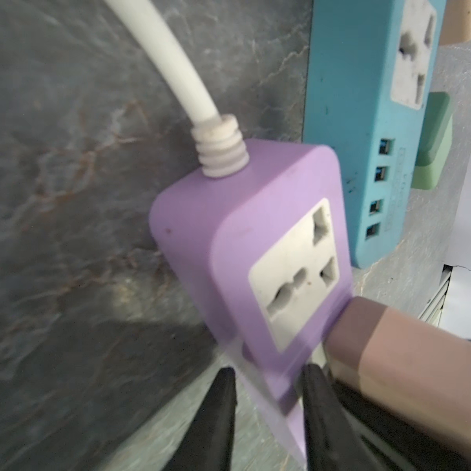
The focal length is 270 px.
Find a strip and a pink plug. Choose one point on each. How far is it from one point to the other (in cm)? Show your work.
Strip: pixel (248, 204), depth ≈ 5.8 cm
Pink plug: pixel (411, 367), depth ≈ 8.0 cm
Difference in the image plane ≈ 6.5 cm
Depth difference = 8.0 - 5.8 = 2.2 cm
Total distance = √(difference in the image plane² + depth difference²) = √(6.5² + 2.2²) = 6.9 cm
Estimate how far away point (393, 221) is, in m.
0.123
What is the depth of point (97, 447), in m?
0.079
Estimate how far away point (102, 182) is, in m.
0.064
